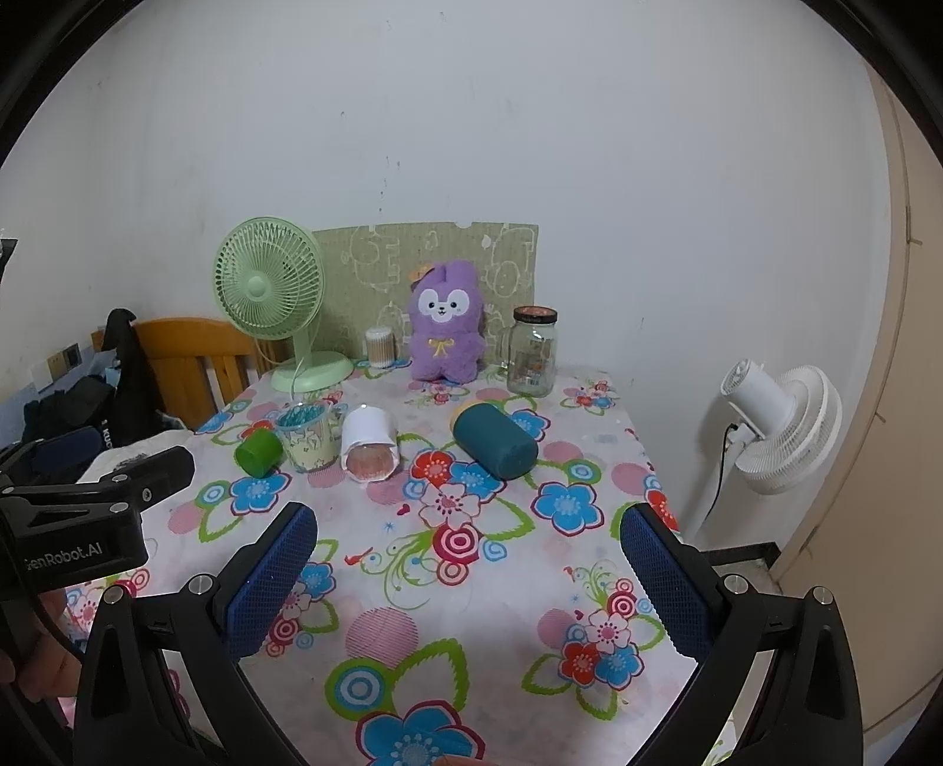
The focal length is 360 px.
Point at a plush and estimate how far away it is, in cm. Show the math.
Position in the image: (447, 347)
Opposite edges: (411, 323), (480, 321)
Span in pixels = sqrt((480 - 411)**2 + (323 - 321)**2) = 69 px
Physical span ~ 12.5 cm
Depth = focal length * physical span / span in pixels = 360 * 12.5 / 69 = 65.2 cm
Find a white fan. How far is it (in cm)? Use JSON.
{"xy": [767, 451], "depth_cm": 52.8}
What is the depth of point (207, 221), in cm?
63.6
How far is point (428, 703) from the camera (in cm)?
19.1
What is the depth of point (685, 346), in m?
0.683
